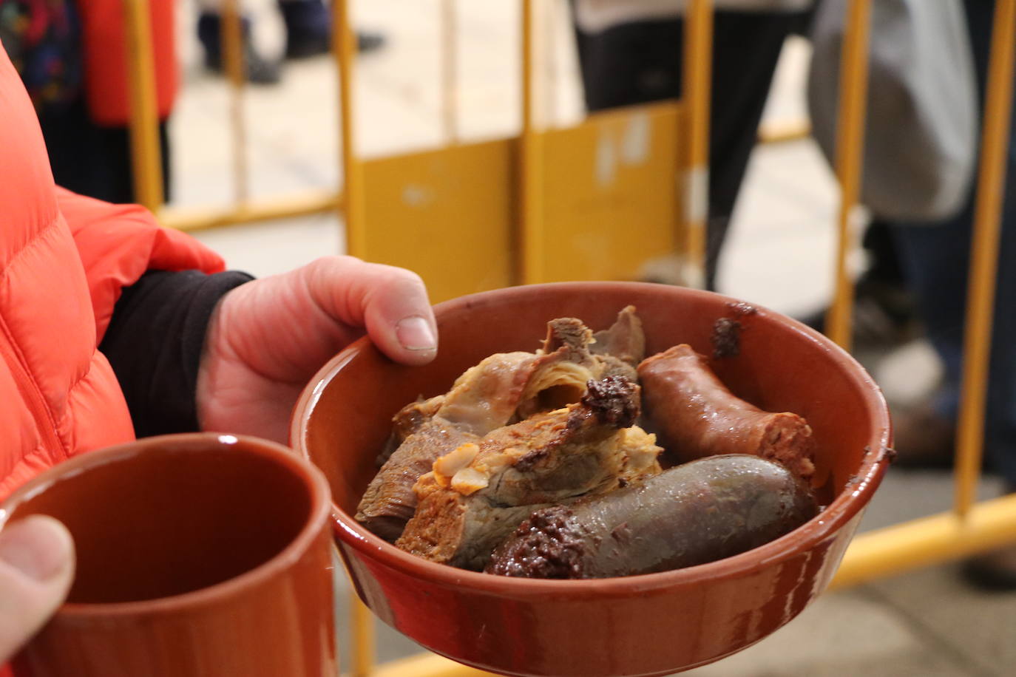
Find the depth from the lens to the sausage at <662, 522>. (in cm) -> 50.7
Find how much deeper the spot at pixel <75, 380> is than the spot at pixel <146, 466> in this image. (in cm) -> 10.8
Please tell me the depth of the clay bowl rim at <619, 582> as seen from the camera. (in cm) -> 47.6
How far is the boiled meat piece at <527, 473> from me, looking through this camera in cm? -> 52.4
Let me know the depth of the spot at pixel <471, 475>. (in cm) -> 52.6
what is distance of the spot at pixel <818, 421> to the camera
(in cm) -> 55.4
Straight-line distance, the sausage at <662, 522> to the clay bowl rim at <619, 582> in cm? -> 3.7
